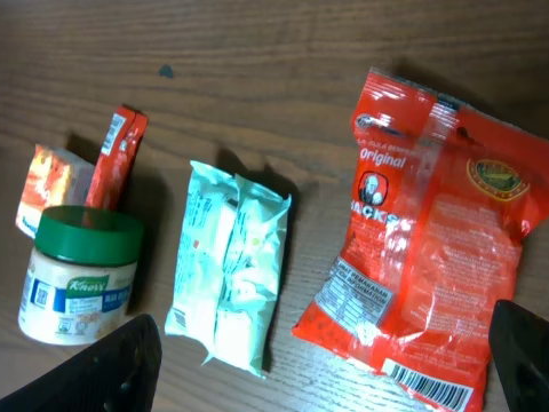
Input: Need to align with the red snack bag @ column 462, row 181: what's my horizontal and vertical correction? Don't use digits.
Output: three inches to the right / zero inches up
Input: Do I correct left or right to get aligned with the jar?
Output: left
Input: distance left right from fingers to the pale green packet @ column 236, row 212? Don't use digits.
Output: two inches to the left
